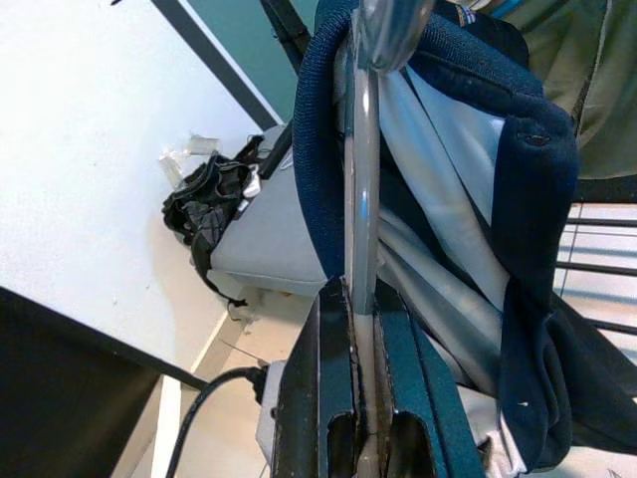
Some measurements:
From the camera's point of view, which is nearer: the point at <478, 79> or the point at <237, 201>?
the point at <478, 79>
From the camera's point of view, which is nearer: the point at <21, 259> or the point at <197, 168>?
the point at <21, 259>
From the camera's point of view, which is nearer: the point at <427, 174> or the point at <214, 243>?
the point at <427, 174>
Estimate how far from the lens the point at <46, 264> is.
1027 mm
Using depth, how far is the point at <21, 259> from the point at <427, 174>?
1159 mm
Roughly how far is the point at <214, 243> from the point at <197, 168> in the actual scene?
227 mm
